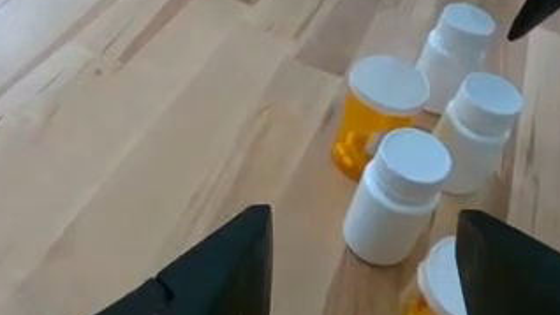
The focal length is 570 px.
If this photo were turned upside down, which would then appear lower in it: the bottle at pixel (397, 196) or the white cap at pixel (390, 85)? the white cap
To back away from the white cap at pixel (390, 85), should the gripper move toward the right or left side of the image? left
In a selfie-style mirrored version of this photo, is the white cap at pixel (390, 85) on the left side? yes
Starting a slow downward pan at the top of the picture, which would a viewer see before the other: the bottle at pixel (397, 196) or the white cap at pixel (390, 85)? the white cap
